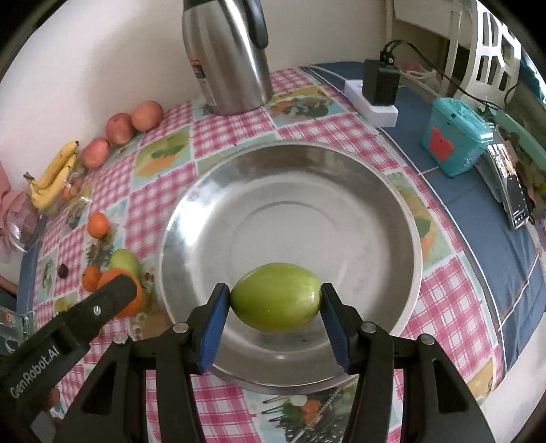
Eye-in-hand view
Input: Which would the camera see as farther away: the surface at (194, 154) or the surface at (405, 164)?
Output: surface at (194, 154)
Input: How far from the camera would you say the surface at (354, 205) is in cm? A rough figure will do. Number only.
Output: 20
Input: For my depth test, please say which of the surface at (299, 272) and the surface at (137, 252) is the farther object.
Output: surface at (137, 252)
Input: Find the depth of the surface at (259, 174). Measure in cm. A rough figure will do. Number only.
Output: 23
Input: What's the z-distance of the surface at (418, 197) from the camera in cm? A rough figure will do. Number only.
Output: 19
